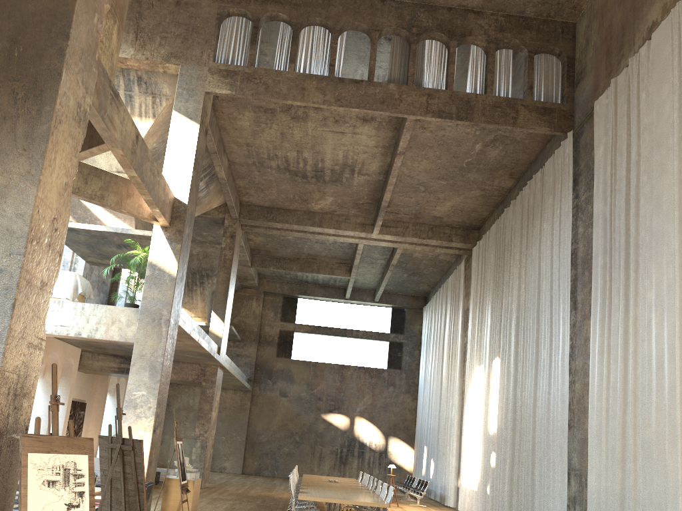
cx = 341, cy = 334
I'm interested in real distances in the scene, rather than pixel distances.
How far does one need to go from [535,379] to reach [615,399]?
347cm

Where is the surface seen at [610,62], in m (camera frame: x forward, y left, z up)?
(11.27, -5.19, 5.25)

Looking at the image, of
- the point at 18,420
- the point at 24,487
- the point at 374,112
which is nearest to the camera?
the point at 24,487

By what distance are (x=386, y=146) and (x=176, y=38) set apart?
5545 millimetres

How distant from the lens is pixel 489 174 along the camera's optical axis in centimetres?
1603

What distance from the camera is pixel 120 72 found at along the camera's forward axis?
1289 centimetres

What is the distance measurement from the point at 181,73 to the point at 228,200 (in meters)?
5.85

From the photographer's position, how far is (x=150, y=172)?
1021 cm

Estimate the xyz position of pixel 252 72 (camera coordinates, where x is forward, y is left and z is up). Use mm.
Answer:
(12569, 1895, 5640)

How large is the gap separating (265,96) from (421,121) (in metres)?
3.74

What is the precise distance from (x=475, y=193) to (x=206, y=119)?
824 cm

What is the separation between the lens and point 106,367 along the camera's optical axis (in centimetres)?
1845

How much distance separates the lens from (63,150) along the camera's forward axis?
5.07 m

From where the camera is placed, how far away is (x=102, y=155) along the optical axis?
44.9 feet

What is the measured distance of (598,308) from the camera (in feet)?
34.1

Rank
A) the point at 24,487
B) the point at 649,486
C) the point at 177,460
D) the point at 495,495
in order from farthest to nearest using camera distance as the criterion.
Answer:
1. the point at 495,495
2. the point at 177,460
3. the point at 649,486
4. the point at 24,487

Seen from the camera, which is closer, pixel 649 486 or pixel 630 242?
pixel 649 486

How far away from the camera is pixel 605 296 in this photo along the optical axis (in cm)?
1022

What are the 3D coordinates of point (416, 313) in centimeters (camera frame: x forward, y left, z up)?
(2910, -376, 104)

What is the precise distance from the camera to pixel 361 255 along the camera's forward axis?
933 inches

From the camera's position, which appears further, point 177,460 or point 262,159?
point 262,159

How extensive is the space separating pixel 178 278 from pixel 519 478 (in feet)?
28.3

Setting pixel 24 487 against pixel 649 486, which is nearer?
pixel 24 487
